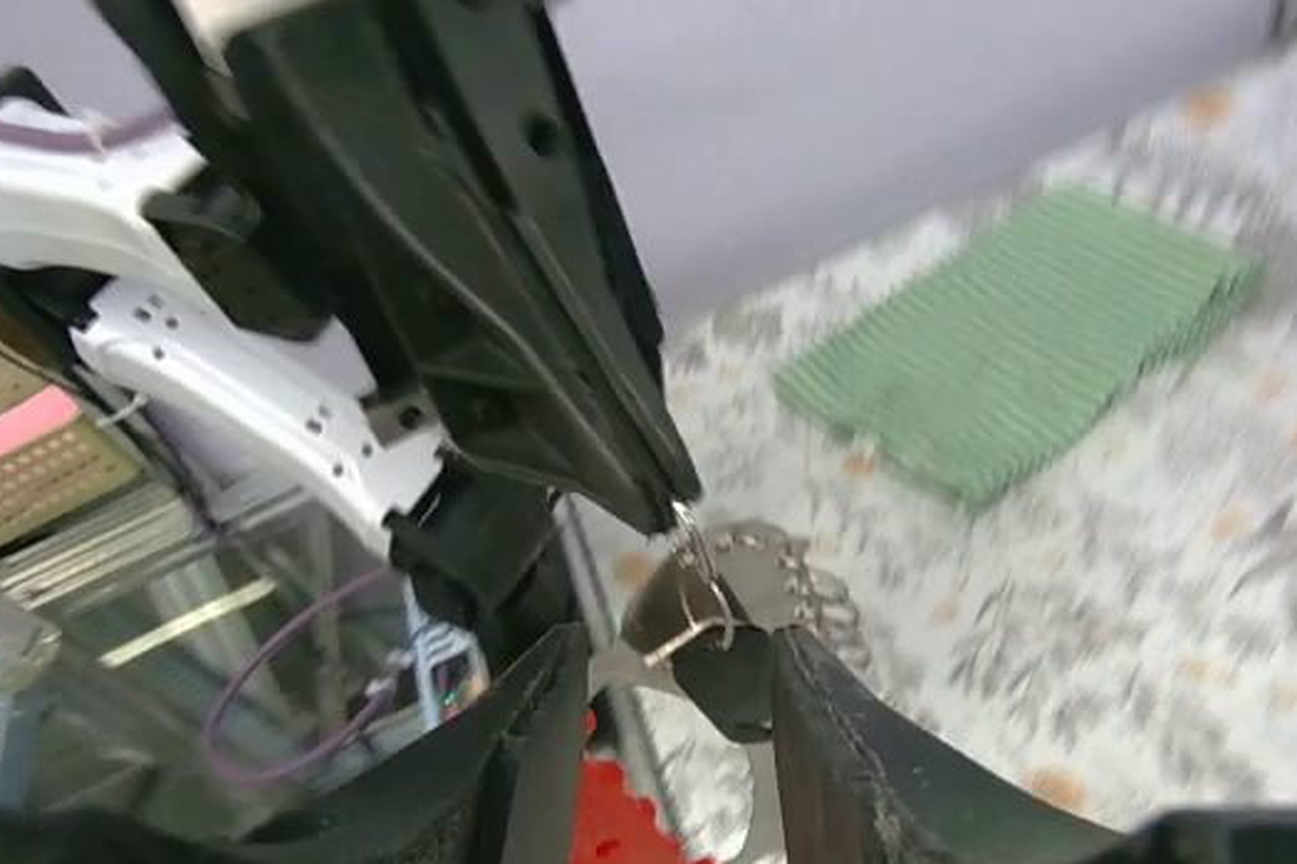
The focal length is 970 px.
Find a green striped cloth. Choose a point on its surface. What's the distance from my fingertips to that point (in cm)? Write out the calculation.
Where the fingertips would meet: at (679, 645), depth ≈ 14.9 cm
Green striped cloth: at (986, 365), depth ≈ 64.7 cm
Forward = object depth − fingertip depth = 64.7 − 14.9 = 49.8 cm
Right of the fingertips ≈ 20.2 cm
Down from the fingertips ≈ -12.4 cm
Total distance = √(forward² + right² + down²) = √(49.8² + 20.2² + (-12.4)²) = 55.2 cm
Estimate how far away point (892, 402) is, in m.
0.653
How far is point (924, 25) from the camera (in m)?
0.740
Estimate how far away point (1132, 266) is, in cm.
65.6
